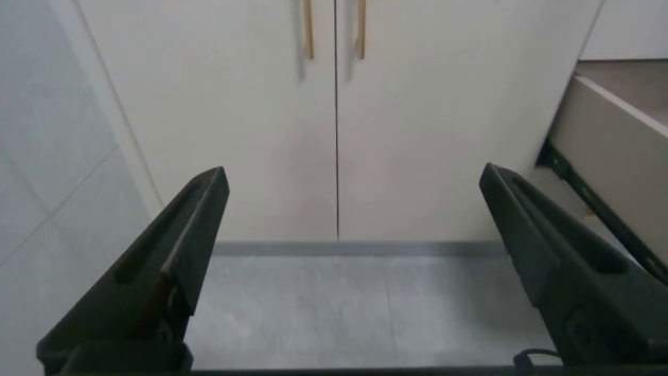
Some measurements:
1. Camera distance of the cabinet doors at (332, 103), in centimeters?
I'd estimate 62.7 cm.
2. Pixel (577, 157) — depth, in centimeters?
Around 59.2 cm.
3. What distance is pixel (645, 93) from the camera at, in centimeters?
Approximately 61.2 cm.
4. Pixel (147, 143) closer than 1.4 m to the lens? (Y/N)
Y
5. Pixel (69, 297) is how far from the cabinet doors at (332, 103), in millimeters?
Best guess: 553 mm.
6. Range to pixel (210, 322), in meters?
Maybe 0.808 m.
